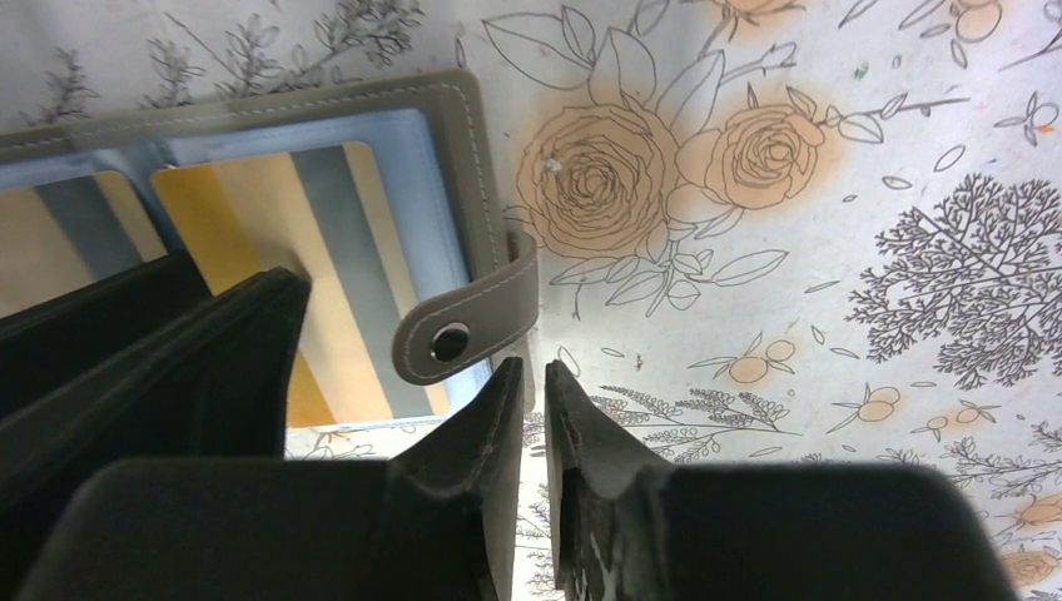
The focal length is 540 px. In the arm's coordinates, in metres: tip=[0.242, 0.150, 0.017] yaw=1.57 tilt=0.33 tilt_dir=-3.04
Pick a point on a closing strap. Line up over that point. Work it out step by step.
Closing strap: at (470, 319)
Where the gripper would land: (535, 339)
Gap right in the image ≈ -0.014 m
Gap up in the image ≈ 0.025 m
Image right, in the arm's axes = (cos(yaw), sin(yaw)) = (cos(1.57), sin(1.57)) = (0.001, 1.000)
Image up, in the arm's axes = (-sin(yaw), cos(yaw)) = (-1.000, 0.001)
Move = gap right × image right + gap up × image up = -0.014 × (0.001, 1.000) + 0.025 × (-1.000, 0.001) = (-0.025, -0.014) m
Target = tip + move = (0.242, 0.150) + (-0.025, -0.014) = (0.217, 0.136) m
Length of the move = √((-0.025)² + (-0.014)²) = 0.029 m
Lined up already (within 0.02 m)? 0.029 ≥ 0.02, so no
